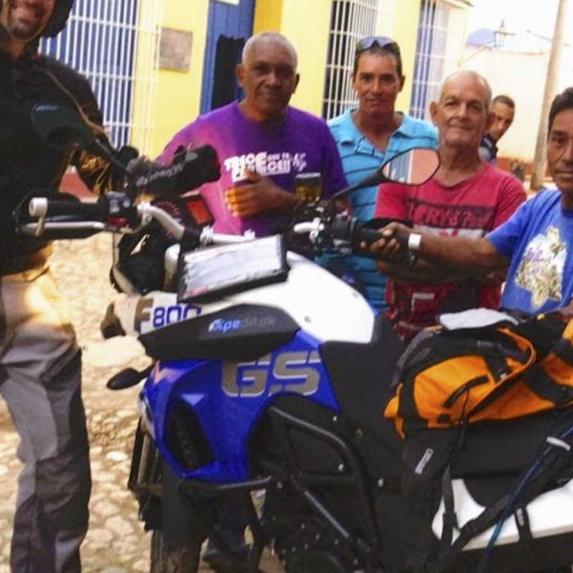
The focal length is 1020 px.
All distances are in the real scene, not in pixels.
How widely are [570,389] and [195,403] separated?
36.1 inches

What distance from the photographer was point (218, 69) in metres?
13.1

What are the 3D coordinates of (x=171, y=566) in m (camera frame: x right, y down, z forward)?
(-0.34, 0.82, 3.02)

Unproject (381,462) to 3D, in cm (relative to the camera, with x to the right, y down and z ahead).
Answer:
(21, 40, 235)

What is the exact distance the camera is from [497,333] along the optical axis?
2170 millimetres

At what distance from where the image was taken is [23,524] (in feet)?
9.13

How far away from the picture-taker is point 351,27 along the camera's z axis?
15.9 meters

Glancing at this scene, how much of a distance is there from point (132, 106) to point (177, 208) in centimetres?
939

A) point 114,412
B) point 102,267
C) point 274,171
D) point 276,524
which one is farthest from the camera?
point 102,267

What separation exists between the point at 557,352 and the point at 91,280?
5.97m

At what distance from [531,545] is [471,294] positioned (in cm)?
147

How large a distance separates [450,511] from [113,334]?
1135 millimetres

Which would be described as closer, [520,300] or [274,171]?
[520,300]

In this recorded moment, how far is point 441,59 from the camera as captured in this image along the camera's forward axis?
2007 centimetres

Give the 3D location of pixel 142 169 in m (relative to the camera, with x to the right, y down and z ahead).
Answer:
(-0.35, -0.29, 2.50)

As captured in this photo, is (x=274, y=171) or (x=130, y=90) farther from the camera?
(x=130, y=90)

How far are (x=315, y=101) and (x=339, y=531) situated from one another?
13.5 m

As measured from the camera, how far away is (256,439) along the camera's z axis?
256 cm

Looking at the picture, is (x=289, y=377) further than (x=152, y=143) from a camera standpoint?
No

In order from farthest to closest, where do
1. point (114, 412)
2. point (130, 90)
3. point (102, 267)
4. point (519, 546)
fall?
point (130, 90)
point (102, 267)
point (114, 412)
point (519, 546)

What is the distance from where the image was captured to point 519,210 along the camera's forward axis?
10.2ft

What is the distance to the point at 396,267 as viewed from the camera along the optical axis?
3094mm

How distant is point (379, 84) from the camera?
4114 millimetres
